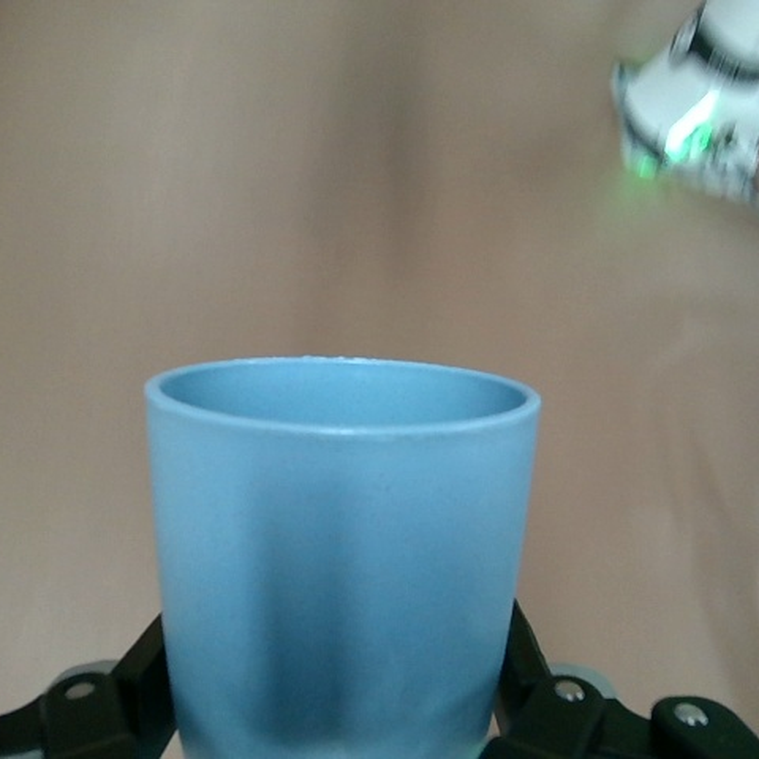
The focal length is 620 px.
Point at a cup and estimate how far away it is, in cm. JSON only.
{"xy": [342, 497], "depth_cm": 9.0}
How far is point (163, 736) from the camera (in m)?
0.130
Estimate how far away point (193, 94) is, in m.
0.694
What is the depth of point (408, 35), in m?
0.841
